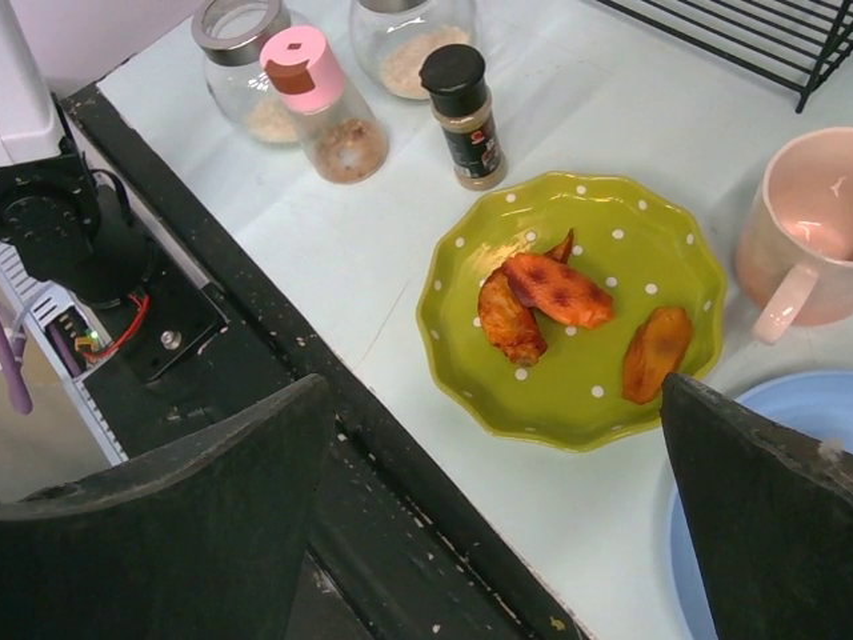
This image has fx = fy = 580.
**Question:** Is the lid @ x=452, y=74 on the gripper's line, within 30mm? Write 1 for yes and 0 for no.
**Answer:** 0

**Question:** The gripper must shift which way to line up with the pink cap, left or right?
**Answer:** Left.

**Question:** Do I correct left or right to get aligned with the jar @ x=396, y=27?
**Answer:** Left.

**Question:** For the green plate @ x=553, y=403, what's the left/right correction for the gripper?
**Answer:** Right by 35mm.

